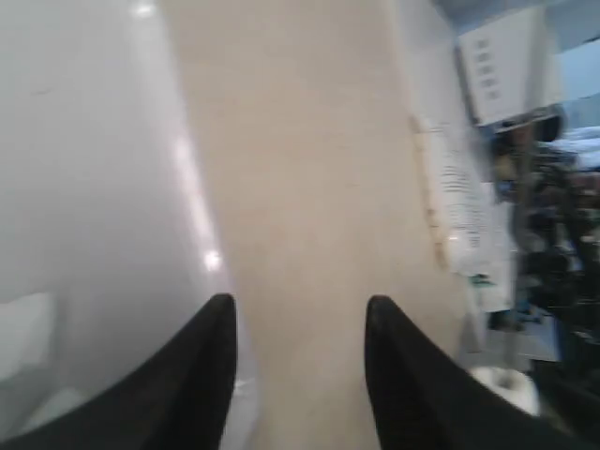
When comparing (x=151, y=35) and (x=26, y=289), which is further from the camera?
(x=151, y=35)

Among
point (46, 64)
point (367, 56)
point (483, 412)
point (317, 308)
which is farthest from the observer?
point (367, 56)

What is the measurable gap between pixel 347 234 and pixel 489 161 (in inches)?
54.41

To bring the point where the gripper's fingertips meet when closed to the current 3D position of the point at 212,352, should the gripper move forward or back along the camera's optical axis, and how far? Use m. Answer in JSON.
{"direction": "back", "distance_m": 0.029}

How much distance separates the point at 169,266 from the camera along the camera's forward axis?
0.756ft

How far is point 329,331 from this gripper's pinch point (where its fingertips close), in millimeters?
250

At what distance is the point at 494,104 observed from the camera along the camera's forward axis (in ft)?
4.416

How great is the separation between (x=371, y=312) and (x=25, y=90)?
16.4 centimetres

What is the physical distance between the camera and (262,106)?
353 millimetres

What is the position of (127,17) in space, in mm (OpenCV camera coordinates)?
(-90, -97, 243)

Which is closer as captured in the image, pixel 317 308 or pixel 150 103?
pixel 150 103

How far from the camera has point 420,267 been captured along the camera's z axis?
610 millimetres

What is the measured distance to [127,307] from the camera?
20.4cm

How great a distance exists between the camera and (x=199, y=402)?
81mm

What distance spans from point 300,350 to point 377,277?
17.5cm

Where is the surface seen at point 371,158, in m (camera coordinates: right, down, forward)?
(0.086, -0.053, 0.547)

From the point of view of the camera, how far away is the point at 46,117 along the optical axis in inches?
7.51

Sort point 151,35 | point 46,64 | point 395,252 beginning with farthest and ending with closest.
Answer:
point 395,252 → point 151,35 → point 46,64

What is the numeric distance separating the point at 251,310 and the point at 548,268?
1.419 meters

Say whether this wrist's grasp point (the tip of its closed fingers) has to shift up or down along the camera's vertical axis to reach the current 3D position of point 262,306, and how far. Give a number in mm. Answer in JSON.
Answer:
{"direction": "down", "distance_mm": 33}

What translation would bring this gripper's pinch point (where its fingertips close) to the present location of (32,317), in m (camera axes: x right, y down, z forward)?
(-0.097, 0.009, 0.048)

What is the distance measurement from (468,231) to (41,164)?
612 millimetres

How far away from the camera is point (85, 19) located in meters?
0.220

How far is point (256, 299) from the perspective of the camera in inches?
11.37

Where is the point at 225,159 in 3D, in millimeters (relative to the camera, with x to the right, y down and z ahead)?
(-47, -28, 296)

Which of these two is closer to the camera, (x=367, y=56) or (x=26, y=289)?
(x=26, y=289)

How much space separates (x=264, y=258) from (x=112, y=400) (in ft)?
0.778
